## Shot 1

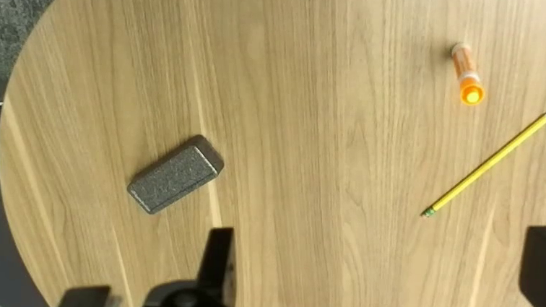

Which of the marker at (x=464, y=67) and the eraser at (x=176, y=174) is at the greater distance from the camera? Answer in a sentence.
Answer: My answer is the eraser.
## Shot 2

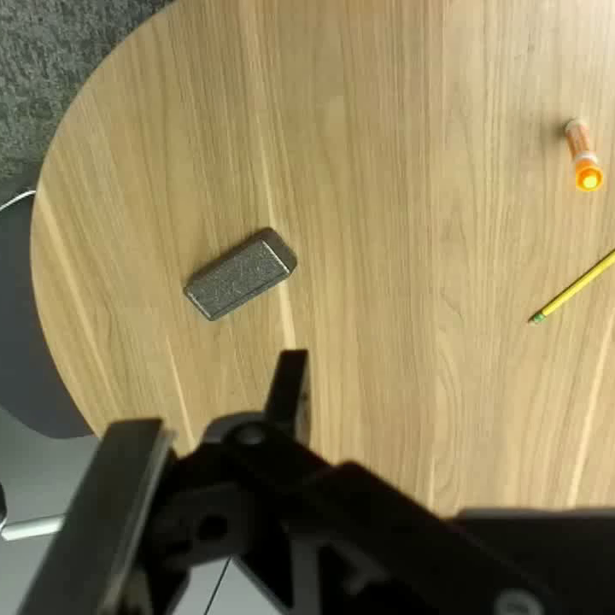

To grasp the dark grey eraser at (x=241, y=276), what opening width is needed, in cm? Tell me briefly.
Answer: The dark grey eraser at (x=241, y=276): about 5.8 centimeters.
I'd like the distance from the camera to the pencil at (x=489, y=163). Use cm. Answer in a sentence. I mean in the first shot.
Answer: It's roughly 58.8 centimeters from the lens.
